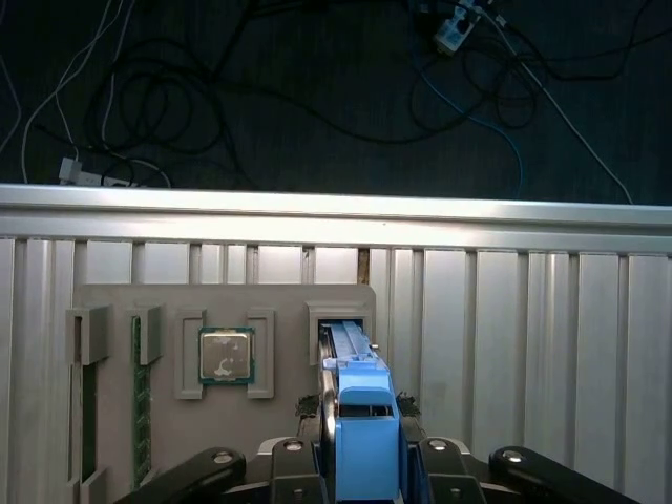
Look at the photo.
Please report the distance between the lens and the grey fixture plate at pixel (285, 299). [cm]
I'd say 28.7 cm.
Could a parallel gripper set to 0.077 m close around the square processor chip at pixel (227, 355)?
Yes.
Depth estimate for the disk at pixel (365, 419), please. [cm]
Depth: 13.4 cm.
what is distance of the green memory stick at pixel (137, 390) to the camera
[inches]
Somewhere near 10.1 in.
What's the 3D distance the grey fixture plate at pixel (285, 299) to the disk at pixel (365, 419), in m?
Best guess: 0.161 m.
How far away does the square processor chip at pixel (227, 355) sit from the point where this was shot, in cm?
I'd estimate 27.2 cm.
